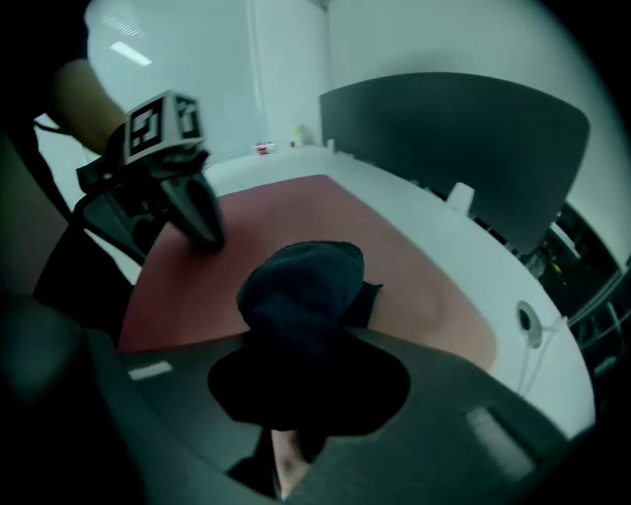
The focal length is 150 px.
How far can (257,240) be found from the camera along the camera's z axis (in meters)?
0.196

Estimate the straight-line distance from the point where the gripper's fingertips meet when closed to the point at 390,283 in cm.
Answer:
9.0

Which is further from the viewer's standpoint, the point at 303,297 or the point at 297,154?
the point at 297,154

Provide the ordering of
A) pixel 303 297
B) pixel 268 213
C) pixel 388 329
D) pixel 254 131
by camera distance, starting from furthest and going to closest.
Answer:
pixel 254 131
pixel 268 213
pixel 388 329
pixel 303 297

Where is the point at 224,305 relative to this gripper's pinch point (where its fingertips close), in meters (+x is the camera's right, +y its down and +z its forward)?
(-0.081, 0.000, 0.019)

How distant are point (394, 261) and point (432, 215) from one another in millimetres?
164

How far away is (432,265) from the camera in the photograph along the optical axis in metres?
0.149

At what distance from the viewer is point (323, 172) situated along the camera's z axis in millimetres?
369

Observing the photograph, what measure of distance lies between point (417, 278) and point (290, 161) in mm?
513

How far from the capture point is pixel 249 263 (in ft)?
0.541

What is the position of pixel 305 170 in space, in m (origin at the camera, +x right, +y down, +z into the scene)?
(-0.029, -0.225, 0.388)

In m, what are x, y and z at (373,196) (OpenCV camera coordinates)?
(0.112, -0.104, 0.271)

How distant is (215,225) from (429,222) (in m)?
0.329

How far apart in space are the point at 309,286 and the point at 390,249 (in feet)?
0.437

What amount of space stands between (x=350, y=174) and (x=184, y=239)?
15.36 inches

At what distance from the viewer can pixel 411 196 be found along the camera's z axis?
27.1cm

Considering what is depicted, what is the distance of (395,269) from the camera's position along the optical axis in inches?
5.88

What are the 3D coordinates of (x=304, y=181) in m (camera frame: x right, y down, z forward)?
(-0.027, -0.160, 0.331)

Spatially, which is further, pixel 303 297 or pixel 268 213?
pixel 268 213

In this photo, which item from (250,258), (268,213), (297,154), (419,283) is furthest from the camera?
(297,154)

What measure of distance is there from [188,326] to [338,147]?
0.647 meters

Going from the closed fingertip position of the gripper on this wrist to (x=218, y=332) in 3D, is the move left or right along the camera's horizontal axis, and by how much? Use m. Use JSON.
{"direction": "left", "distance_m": 0.077}

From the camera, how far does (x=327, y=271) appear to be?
0.302 ft

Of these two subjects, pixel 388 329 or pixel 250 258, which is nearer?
pixel 388 329

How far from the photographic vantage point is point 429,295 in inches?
4.83

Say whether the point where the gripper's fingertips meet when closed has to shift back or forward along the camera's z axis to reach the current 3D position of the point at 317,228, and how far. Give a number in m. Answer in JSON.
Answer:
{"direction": "forward", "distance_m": 0.102}

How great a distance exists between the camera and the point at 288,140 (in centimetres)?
68.9
